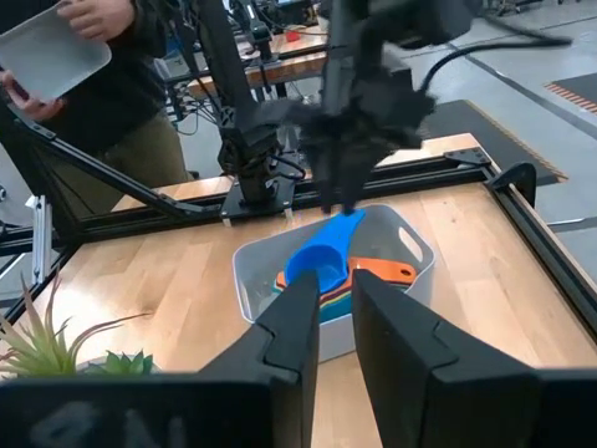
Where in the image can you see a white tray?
[50,52]

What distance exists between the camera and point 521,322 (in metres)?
0.399

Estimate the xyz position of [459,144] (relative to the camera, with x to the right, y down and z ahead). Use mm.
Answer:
(295, -145, 737)

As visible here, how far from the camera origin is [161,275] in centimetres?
60.4

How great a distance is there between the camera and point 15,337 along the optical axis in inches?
10.44

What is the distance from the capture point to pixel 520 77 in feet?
10.795

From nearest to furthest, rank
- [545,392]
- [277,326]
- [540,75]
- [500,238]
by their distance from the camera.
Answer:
1. [545,392]
2. [277,326]
3. [500,238]
4. [540,75]

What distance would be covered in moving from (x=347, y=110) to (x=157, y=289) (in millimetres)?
381

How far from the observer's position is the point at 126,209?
780 mm

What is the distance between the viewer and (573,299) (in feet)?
1.294

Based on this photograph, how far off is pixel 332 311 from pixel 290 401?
0.348 meters

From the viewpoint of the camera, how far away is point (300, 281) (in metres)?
0.095

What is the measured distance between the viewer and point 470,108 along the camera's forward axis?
2.987 m

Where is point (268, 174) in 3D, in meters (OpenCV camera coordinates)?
(-0.051, -0.082, 0.677)

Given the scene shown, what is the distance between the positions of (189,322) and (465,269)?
0.342m

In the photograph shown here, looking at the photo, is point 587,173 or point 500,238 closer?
point 500,238

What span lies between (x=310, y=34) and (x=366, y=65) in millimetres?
1880
